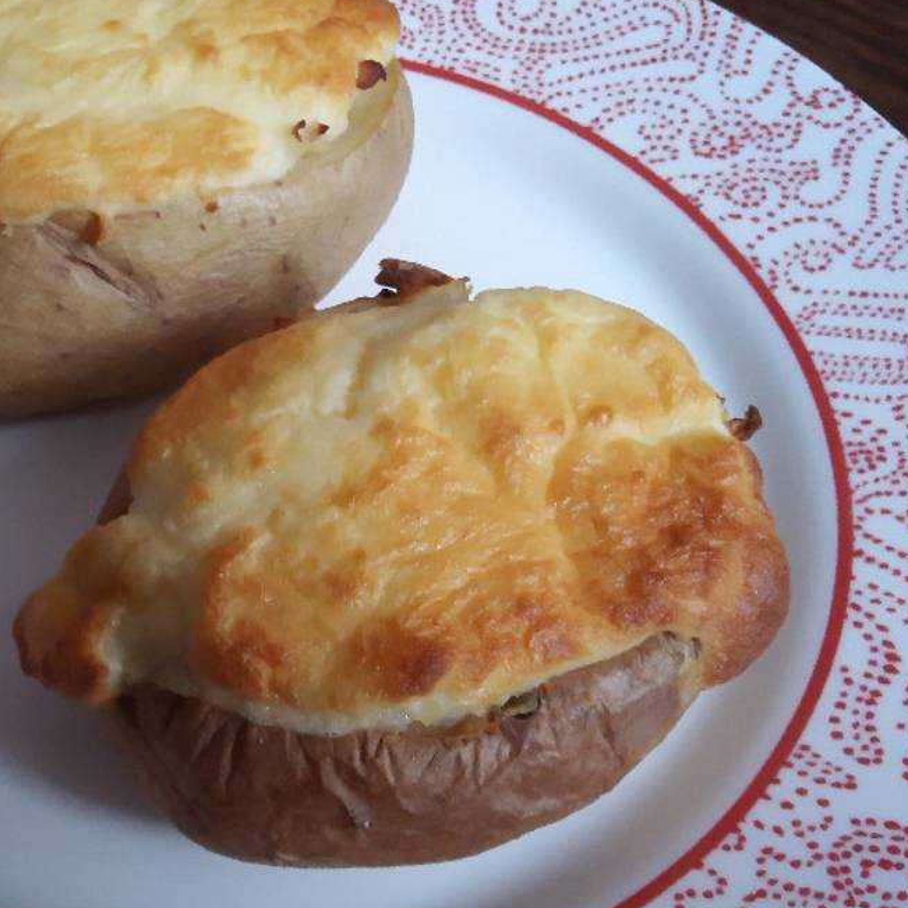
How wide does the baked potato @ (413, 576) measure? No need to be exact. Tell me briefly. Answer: It's about 0.08 meters across.
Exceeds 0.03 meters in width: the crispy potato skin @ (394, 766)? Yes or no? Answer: Yes.
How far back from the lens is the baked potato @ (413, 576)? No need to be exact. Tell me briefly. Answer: About 0.27 meters from the camera.
